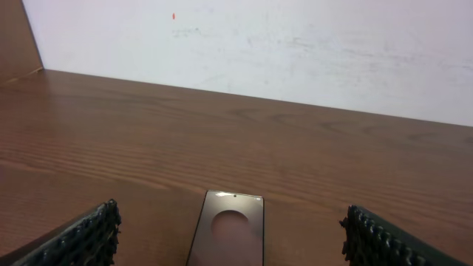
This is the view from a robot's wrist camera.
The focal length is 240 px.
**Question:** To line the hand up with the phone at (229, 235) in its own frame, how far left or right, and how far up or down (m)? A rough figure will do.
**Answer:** left 0.01 m, then down 0.15 m

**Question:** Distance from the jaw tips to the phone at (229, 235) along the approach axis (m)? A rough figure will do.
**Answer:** 0.12 m

